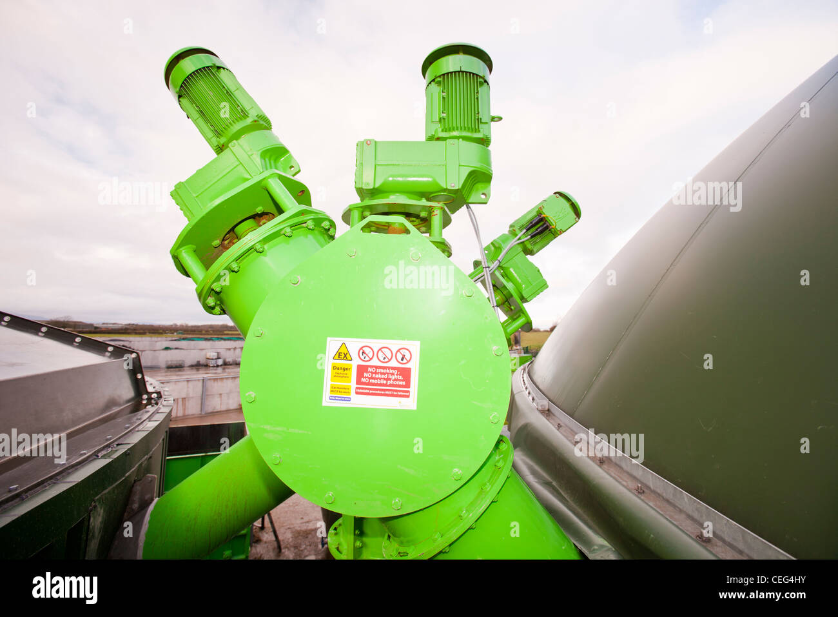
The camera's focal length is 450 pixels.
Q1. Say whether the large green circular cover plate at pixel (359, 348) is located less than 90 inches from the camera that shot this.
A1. Yes

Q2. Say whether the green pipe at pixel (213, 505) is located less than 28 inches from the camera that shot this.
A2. No

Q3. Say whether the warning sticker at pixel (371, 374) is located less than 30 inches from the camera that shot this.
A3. No

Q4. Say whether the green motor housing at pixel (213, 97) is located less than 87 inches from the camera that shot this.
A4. Yes

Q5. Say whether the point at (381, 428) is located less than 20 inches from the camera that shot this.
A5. No

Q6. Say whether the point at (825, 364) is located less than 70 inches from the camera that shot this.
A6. Yes

